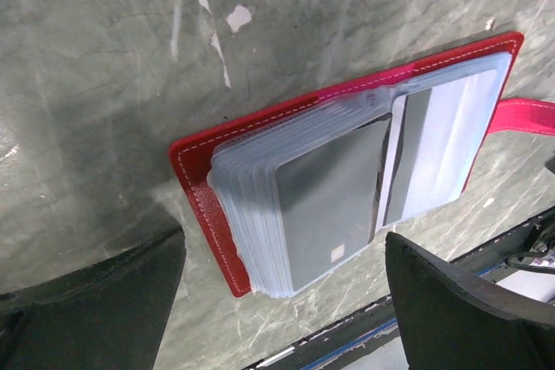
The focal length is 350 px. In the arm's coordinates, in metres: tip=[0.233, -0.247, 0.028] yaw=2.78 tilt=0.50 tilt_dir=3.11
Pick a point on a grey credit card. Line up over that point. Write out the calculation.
Grey credit card: pixel (326, 209)
Spot straight below the gripper: (283, 237)
Error right in the picture ≈ 0.020 m
Error up in the picture ≈ 0.010 m
Picture right, in the arm's axes = (cos(yaw), sin(yaw)) = (cos(2.78), sin(2.78)) = (-0.935, 0.354)
Picture up, in the arm's axes = (-sin(yaw), cos(yaw)) = (-0.354, -0.935)
Move = error right * picture right + error up * picture up = 0.020 * (-0.935, 0.354) + 0.010 * (-0.354, -0.935) = (-0.022, -0.002) m
Goal = tip + move = (0.233, -0.247) + (-0.022, -0.002) = (0.211, -0.249) m
Distance to move = sqrt((-0.022)^2 + (-0.002)^2) = 0.022 m
Lined up before the move (within 0.02 m)? 0.022 >= 0.02, so no
